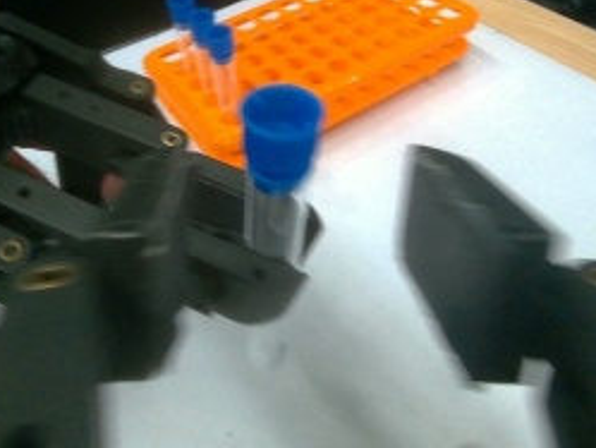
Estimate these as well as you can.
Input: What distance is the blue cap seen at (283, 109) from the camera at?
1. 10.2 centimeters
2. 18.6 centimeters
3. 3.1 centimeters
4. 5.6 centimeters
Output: 1
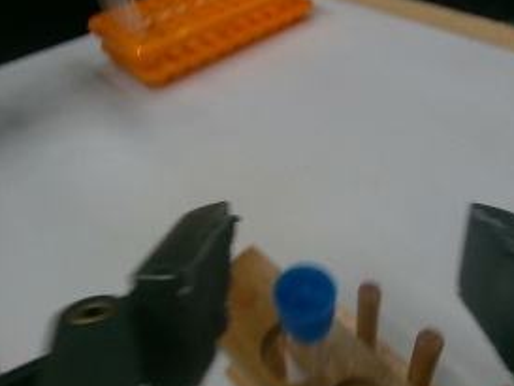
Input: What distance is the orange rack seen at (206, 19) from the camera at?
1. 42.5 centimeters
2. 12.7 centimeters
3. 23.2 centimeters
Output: 1
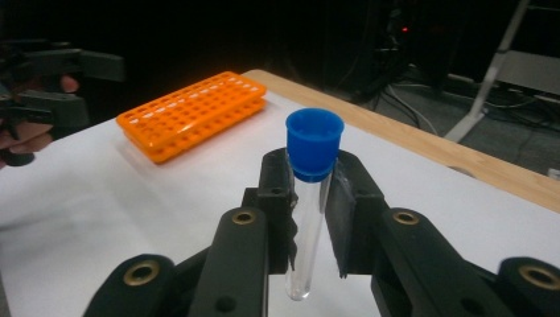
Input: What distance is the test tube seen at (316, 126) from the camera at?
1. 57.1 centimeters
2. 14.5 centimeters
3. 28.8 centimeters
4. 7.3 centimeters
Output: 4
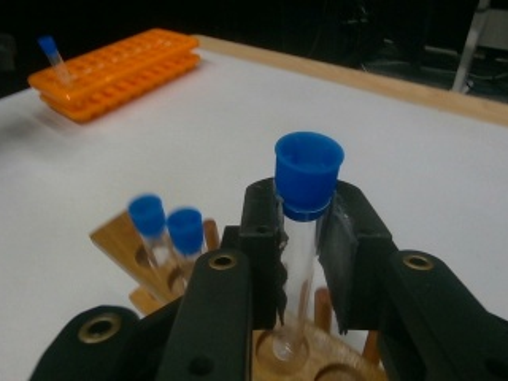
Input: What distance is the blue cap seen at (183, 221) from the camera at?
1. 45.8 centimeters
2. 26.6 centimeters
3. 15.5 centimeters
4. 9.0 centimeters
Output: 3
